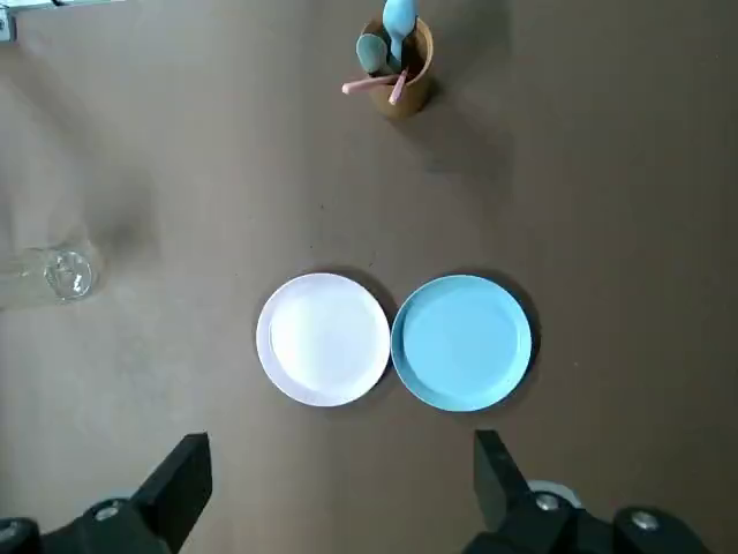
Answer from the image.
With respect to the white plate at x=321, y=329, is the blue plate at x=462, y=341 on the right or the left as seen in the photo?
=> Right.
Does the blue plate at x=462, y=341 come in narrower than 9.4 centimetres?
=> No.
Is the white plate at x=321, y=329 less than 7.4 centimetres in width?
=> No.
